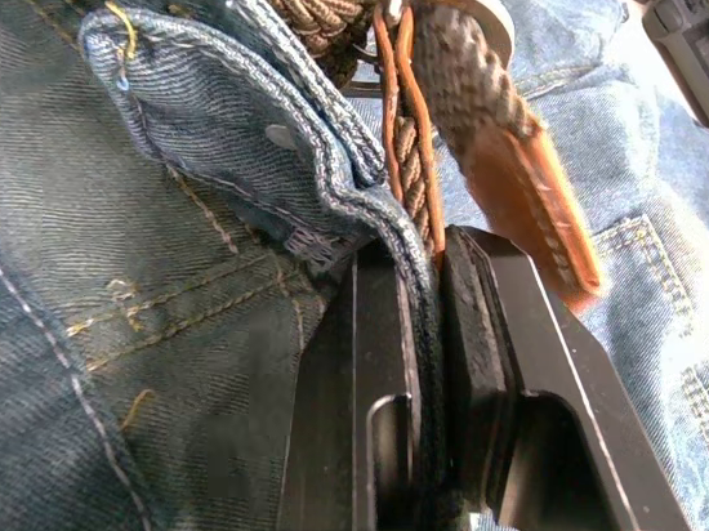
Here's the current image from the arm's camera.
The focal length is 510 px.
Input: Work out how far the surface at (254, 446) is from the camera's viewpoint. Measure in mm. Number only.
Output: 94
Input: From the camera's viewpoint, is the surface at (79, 333) closer in than the surface at (529, 353)?
Output: Nope
Input: Between the surface at (529, 353) and the surface at (486, 129), how far is it (mm)? Number only.
Output: 46
Input: Range to the denim shorts at (230, 115) (mm)? Number only.
Output: 89
Input: Judge whether the surface at (486, 129) lies more than 60 millimetres away from the camera.
Output: Yep
Input: Measured from the camera, is the surface at (21, 356) farther than the surface at (649, 242)?
Output: Nope
